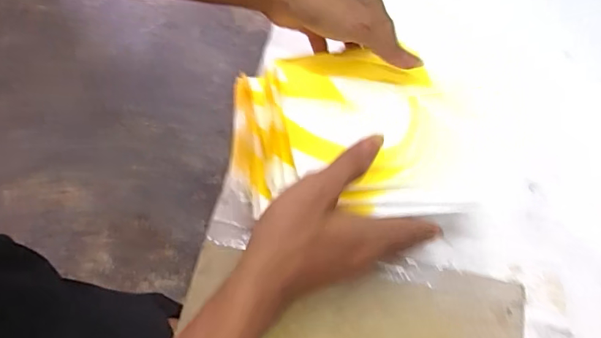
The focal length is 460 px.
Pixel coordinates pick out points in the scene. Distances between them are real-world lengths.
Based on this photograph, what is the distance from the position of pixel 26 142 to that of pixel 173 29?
1.696 feet

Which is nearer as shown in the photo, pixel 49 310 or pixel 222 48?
pixel 49 310

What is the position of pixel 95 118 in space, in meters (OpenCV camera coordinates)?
(-0.560, -0.137, 1.306)

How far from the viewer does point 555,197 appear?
1.404 ft

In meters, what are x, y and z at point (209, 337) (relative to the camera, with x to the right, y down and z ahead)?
(-0.052, 0.097, 0.266)

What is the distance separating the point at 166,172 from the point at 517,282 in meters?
0.989

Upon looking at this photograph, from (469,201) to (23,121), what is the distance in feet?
4.332

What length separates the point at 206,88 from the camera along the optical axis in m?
1.293

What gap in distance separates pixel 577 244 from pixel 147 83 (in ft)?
3.946

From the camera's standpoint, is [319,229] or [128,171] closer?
[319,229]

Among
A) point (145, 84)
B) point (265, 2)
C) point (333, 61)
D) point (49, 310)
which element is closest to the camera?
point (265, 2)

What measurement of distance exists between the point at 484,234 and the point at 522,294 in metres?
0.061

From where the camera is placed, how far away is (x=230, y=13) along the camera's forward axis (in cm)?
140.8

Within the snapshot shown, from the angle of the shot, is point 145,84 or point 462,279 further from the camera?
point 145,84

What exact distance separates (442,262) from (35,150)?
47.77 inches

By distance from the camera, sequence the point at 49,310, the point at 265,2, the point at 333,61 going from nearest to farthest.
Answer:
the point at 265,2 → the point at 333,61 → the point at 49,310

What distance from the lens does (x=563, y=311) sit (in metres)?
0.387

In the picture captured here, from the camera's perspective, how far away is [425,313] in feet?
1.249

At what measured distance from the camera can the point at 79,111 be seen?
1.321 m

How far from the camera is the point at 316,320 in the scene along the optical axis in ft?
1.236

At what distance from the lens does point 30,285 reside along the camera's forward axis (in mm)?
491

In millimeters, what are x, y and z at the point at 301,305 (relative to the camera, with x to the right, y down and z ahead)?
(1, 113, 380)

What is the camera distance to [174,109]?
1288mm
